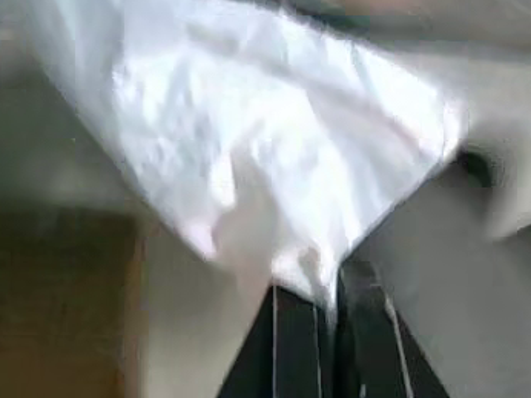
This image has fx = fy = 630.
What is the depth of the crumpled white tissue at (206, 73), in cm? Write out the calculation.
Actual span ≈ 3.8 cm
Edges: (152, 207), (236, 0)
Span in the image = √((236 − 152)² + (207 − 0)²) = 223 px
Depth = focal length × actual span / span in the image = 630 × 3.8 / 223 = 10.7 cm
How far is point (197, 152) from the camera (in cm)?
9.8
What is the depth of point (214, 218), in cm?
9.7
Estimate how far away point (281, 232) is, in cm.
9.2
